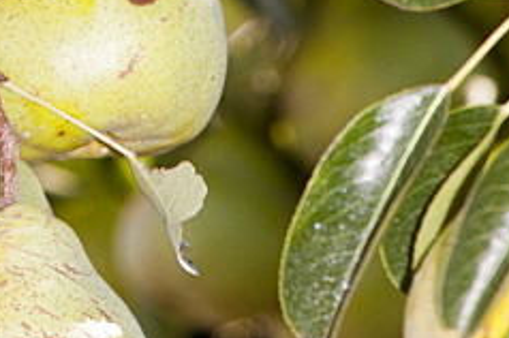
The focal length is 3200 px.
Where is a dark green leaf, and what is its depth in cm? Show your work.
Pixel: (353, 208)
Edges: (294, 330), (415, 86)
Span in the image = √((415 − 294)² + (330 − 86)²) = 272 px
Physical span ≈ 7.0 cm
Depth = focal length × physical span ÷ span in the image = 3200 × 7.0 ÷ 272 = 82.4 cm
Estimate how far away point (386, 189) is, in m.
0.824
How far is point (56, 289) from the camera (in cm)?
82.0
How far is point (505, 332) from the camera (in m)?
0.790
